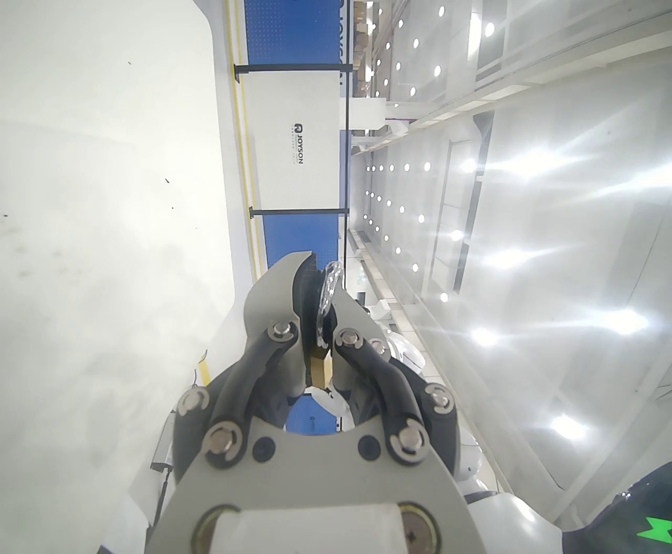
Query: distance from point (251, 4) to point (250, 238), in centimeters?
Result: It's about 233 cm.
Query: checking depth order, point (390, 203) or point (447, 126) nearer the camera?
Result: Point (447, 126).
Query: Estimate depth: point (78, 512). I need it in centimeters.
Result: Somewhere near 20 cm.
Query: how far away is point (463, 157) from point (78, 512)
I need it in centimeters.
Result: Close to 620 cm.
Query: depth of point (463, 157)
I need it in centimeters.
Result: Point (463, 157) sits about 494 cm away.
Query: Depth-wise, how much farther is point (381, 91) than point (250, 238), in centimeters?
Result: That's about 354 cm.
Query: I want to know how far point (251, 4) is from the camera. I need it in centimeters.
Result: Somewhere near 222 cm.
